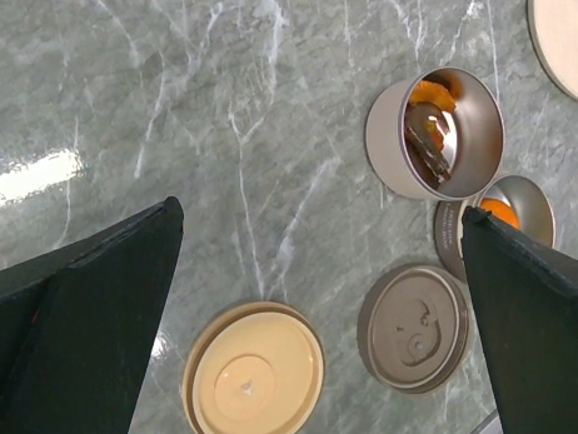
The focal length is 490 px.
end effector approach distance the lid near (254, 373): 0.03 m
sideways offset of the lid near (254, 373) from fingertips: 0.06 m to the left
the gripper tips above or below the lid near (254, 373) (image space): above
